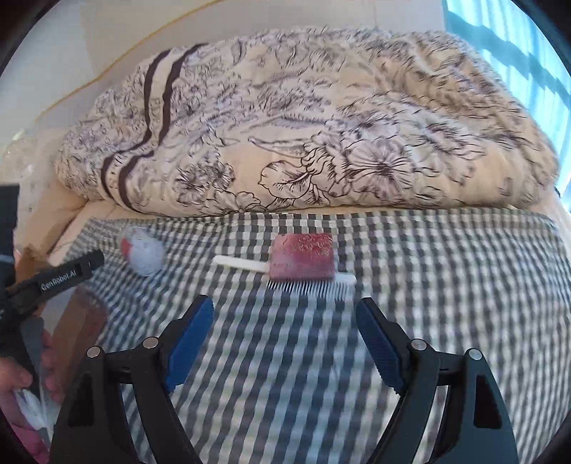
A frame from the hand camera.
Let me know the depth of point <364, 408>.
~5.4in
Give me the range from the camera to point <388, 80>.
~11.9in
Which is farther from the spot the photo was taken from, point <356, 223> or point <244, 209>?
point <244, 209>
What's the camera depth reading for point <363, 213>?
~10.6in
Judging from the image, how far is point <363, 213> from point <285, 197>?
~4.1in
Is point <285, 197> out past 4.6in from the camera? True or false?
true
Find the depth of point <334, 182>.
~10.1in
